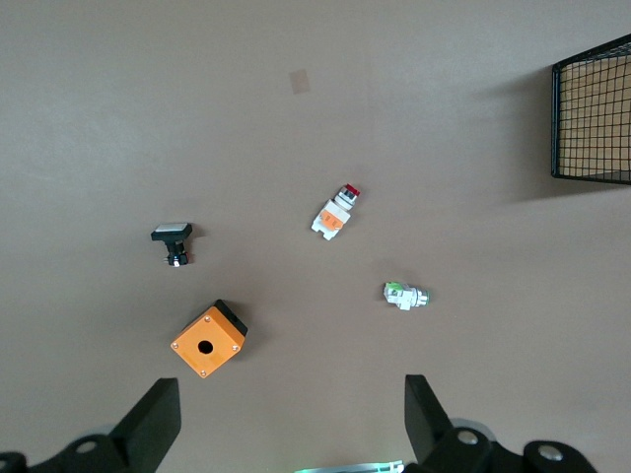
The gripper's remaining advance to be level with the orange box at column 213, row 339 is 36.9 cm.
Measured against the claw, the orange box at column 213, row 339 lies left.
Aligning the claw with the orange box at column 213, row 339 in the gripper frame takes 14.0 cm to the left and 11.1 cm down.
